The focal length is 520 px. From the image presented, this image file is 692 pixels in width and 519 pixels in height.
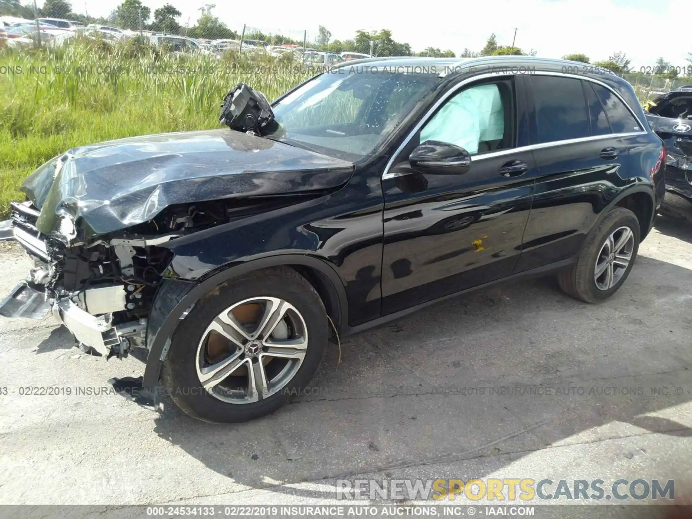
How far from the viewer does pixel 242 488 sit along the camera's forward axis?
2.43 metres

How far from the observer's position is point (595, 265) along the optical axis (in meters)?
4.39

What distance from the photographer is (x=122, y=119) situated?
7.55m

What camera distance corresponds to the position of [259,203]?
2598 millimetres

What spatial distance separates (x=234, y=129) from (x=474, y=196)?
1807mm

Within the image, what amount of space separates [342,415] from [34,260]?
76.2 inches

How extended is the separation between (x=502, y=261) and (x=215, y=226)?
2112 millimetres

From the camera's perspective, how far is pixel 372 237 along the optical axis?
292cm

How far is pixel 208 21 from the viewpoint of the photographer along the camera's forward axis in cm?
1404

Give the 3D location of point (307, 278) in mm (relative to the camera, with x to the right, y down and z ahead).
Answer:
(-214, 104, 2893)

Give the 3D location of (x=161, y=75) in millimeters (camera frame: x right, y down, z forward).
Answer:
(-3256, -3243, 9250)

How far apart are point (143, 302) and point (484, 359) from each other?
229cm

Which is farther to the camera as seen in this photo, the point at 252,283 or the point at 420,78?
the point at 420,78

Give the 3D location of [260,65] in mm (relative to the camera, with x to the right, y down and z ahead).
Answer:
(-1891, -4305, 11641)

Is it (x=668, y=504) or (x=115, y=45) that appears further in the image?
(x=115, y=45)

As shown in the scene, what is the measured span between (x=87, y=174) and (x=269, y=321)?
1236 millimetres

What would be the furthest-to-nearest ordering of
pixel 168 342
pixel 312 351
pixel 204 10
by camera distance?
pixel 204 10 > pixel 312 351 > pixel 168 342

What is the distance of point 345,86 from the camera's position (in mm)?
3840

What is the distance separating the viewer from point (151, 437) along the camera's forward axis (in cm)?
270

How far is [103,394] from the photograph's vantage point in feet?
9.81

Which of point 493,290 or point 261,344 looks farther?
point 493,290

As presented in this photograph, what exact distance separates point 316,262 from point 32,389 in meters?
1.80

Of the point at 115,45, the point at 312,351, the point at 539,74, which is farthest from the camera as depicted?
the point at 115,45
